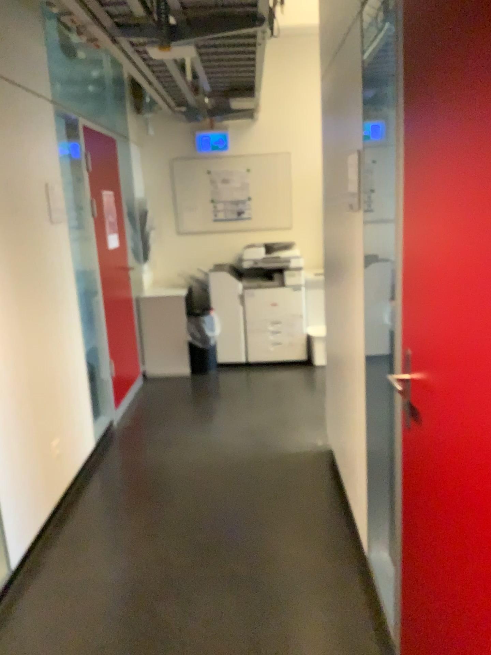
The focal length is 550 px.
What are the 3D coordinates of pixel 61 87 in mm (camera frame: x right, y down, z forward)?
(-1083, -1379, 3256)

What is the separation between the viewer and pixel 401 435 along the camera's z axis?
4.98 feet

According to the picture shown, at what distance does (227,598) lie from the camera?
2.19 meters

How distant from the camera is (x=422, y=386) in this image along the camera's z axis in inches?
54.8

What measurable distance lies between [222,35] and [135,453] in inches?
96.9

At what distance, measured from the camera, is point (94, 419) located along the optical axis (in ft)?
12.4

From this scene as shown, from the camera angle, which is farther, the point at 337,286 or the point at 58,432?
the point at 58,432

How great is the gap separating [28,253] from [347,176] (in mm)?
1525

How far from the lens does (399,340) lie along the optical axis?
1.54 m

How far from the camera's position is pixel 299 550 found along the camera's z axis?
2467 mm

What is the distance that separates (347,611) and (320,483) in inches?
38.6

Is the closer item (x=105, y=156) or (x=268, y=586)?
(x=268, y=586)

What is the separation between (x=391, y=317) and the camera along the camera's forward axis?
5.96 feet

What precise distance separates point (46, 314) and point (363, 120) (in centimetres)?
180

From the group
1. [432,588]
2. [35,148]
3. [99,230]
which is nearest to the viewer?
[432,588]

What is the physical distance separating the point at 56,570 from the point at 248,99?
333 cm

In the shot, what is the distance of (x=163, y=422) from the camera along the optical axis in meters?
4.03

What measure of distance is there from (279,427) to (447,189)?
2925mm

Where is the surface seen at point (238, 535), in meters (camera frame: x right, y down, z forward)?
(-0.03, 1.02, 2.61)

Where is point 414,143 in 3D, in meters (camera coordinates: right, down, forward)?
(0.40, -0.42, 1.29)

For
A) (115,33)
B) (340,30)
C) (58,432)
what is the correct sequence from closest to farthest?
1. (340,30)
2. (115,33)
3. (58,432)

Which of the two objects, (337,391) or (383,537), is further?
(337,391)

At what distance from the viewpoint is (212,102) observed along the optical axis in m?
4.22
